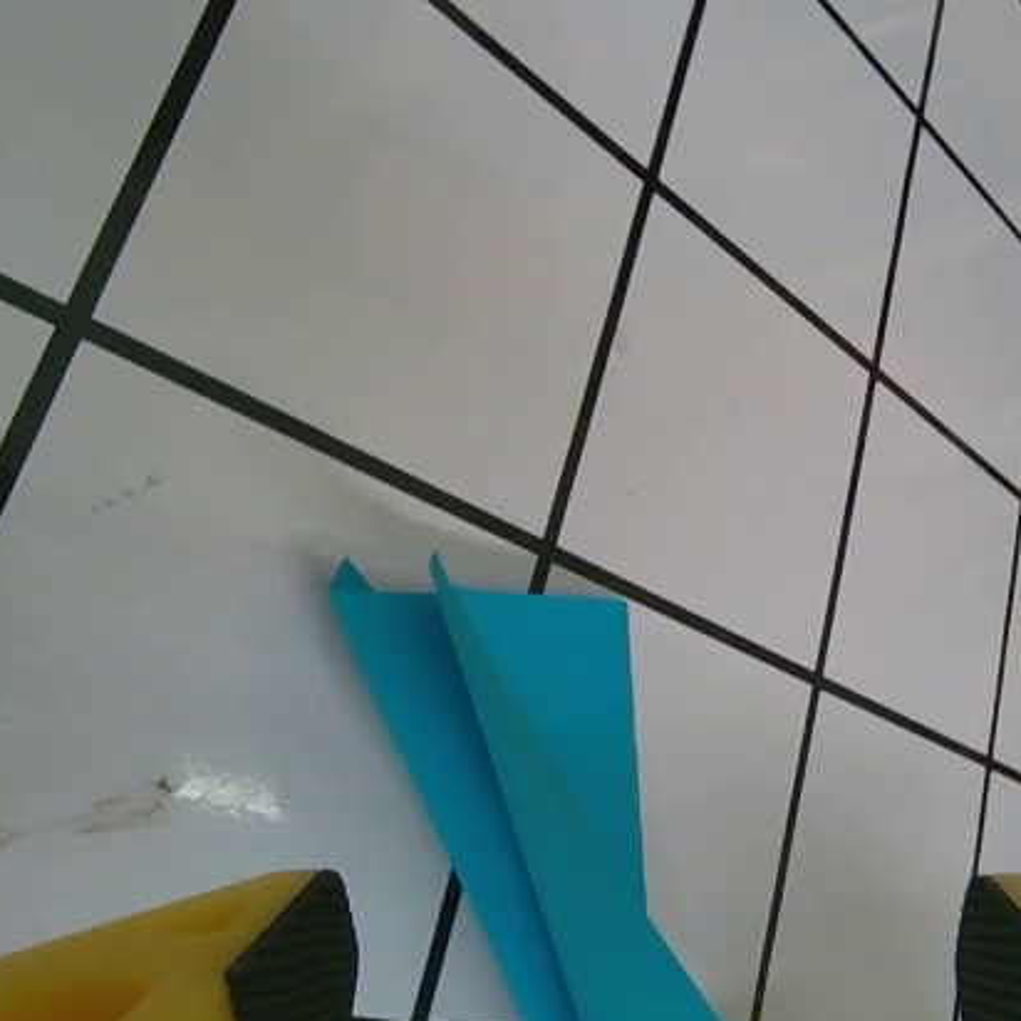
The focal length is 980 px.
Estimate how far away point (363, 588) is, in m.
0.185
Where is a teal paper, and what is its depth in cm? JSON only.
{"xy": [501, 690], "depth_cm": 19.4}
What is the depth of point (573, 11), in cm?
23.2
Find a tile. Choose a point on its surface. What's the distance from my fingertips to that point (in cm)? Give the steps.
Where the fingertips would meet: pixel (656, 917), depth ≈ 9.4 cm
Tile: pixel (380, 239), depth ≈ 19.4 cm
Ahead = object depth − fingertip depth = 19.4 − 9.4 = 10.0 cm
Right of the fingertips ≈ -5.3 cm
Down from the fingertips ≈ -9.8 cm
Total distance = √(ahead² + right² + down²) = √(10.0² + (-5.3)² + (-9.8)²) = 15.0 cm
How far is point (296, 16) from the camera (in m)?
0.185
